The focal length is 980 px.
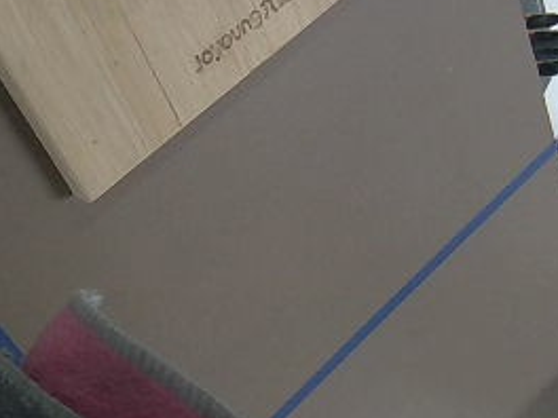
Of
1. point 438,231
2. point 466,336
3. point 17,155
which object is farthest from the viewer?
point 466,336

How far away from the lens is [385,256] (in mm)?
663

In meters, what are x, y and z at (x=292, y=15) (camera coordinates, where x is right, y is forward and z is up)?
(0.007, 0.536, 0.102)

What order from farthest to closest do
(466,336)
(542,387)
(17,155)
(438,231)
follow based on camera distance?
1. (542,387)
2. (466,336)
3. (438,231)
4. (17,155)

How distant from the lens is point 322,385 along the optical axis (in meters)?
0.659

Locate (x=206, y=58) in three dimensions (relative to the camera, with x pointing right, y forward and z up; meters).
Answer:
(-0.037, 0.507, 0.076)

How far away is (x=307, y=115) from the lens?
583 millimetres

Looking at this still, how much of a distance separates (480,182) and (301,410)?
0.203m

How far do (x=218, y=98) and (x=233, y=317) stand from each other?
0.142 m

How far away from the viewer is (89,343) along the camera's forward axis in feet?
0.613

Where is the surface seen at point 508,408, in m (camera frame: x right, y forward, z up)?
(0.188, 0.815, -0.165)

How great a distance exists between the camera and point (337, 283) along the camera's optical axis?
640mm

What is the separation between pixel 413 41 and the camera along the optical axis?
2.037 ft

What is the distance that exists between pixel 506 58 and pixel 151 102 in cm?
29.0

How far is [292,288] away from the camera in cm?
61.5

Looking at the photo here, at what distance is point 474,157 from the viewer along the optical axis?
692 mm

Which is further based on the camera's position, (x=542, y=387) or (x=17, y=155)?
(x=542, y=387)

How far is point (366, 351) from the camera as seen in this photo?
0.678m

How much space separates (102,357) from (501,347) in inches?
25.17

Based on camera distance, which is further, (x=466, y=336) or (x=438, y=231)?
(x=466, y=336)

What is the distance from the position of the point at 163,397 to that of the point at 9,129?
0.319 meters

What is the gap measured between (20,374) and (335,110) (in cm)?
42.9
